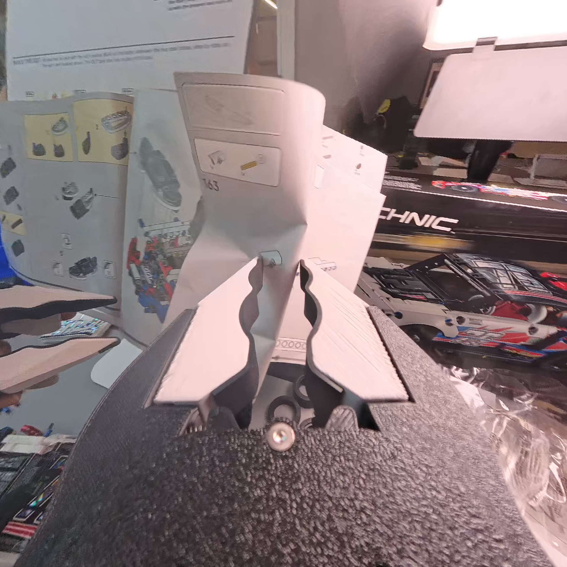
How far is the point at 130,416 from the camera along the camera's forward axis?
59mm

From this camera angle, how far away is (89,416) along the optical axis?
0.326 meters

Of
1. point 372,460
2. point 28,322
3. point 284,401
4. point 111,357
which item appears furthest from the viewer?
point 111,357

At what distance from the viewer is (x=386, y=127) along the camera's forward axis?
25.4 cm

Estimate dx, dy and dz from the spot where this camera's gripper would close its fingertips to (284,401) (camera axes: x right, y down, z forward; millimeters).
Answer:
(1, 175, 171)

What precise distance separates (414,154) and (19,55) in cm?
42.1

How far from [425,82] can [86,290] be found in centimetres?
40.1

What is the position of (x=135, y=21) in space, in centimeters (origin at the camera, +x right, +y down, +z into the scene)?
(-12.2, -21.5, 19.6)

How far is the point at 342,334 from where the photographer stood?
0.083 metres

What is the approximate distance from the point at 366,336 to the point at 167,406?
0.208ft

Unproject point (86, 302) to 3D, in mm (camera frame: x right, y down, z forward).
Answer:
(-160, 15, 193)

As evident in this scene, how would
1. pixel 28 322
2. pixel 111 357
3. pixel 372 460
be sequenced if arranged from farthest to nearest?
pixel 111 357, pixel 28 322, pixel 372 460

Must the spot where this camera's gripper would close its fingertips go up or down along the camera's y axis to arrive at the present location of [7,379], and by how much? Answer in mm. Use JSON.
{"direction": "down", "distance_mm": 75}

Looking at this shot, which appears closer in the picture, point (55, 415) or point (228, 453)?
point (228, 453)

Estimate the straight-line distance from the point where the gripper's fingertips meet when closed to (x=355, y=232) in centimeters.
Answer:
8.5

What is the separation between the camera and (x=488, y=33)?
199 millimetres

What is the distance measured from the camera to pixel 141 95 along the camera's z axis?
180 mm

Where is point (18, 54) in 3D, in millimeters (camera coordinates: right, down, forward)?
(-270, -234, 242)

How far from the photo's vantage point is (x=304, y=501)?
0.043 meters

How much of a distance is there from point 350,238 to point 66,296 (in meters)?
0.234

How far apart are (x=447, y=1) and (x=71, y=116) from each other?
31.9 centimetres

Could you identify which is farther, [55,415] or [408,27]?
[55,415]

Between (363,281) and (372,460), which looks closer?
(372,460)

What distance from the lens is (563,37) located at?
19.5cm

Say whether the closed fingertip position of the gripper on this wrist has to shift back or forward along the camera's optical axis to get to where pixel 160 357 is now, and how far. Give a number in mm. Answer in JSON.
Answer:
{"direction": "back", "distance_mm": 79}

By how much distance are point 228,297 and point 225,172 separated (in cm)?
8.0

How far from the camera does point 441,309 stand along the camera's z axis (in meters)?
0.297
